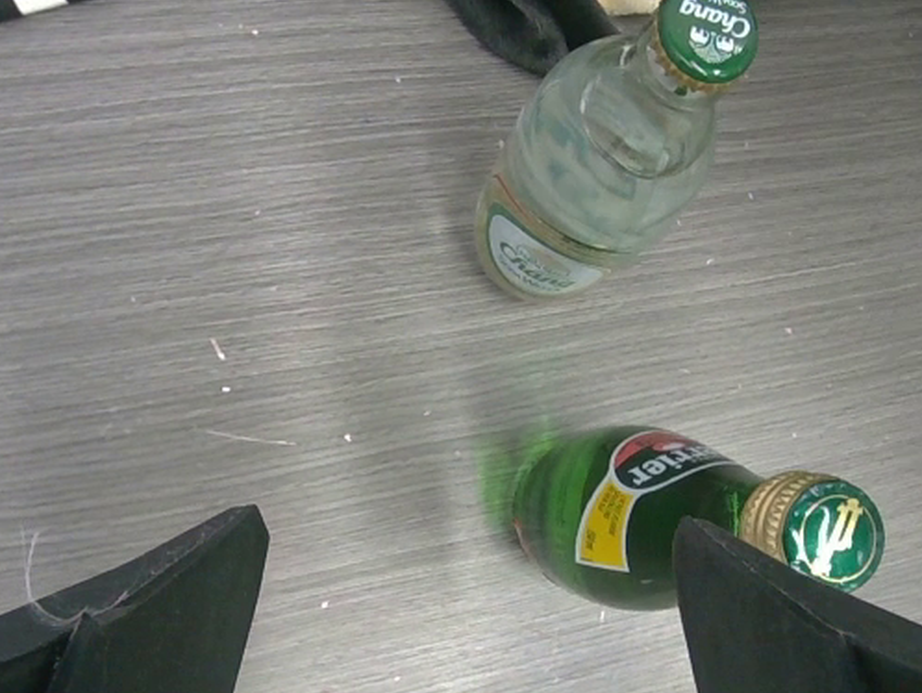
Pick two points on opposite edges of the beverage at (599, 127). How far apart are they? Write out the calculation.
Physical size ≈ 5.9 cm
Edge pixels: (541, 87), (695, 193)
Size in the image = √((695 − 541)² + (193 − 87)²) = 187 px
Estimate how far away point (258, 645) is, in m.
0.307
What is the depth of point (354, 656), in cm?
31.5
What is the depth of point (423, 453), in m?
0.326
